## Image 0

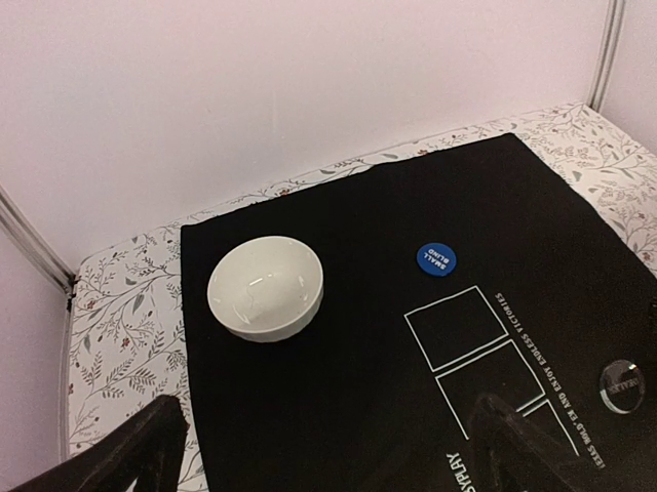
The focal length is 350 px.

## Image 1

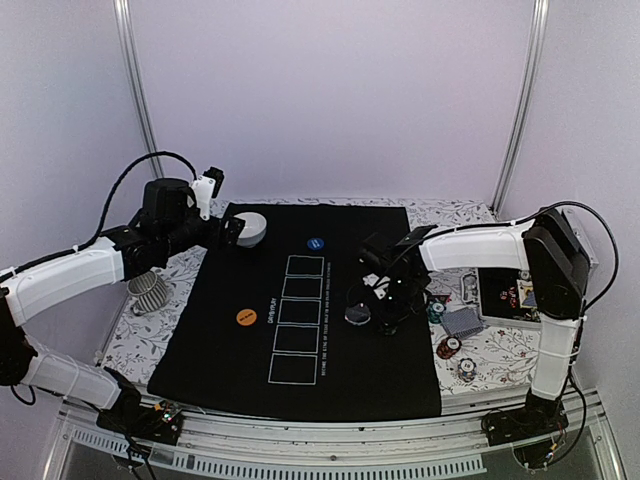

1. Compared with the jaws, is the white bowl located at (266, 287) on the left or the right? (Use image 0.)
I'm going with left.
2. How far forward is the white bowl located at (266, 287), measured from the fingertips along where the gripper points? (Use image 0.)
Around 0.264 m forward.
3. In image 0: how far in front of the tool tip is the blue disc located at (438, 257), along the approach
Estimated 0.296 m.
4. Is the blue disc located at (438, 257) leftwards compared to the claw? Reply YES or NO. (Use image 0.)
NO
